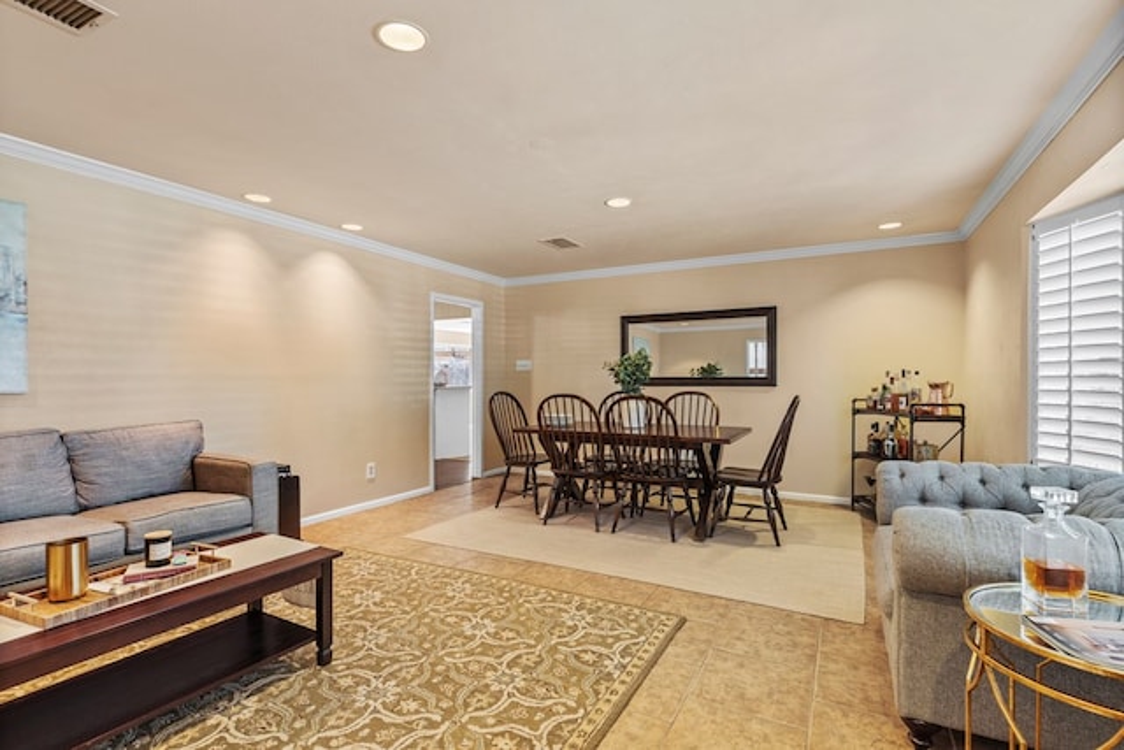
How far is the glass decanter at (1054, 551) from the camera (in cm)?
132.2
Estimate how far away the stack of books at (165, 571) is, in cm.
191.7
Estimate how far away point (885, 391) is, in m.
4.59
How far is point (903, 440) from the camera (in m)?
4.33
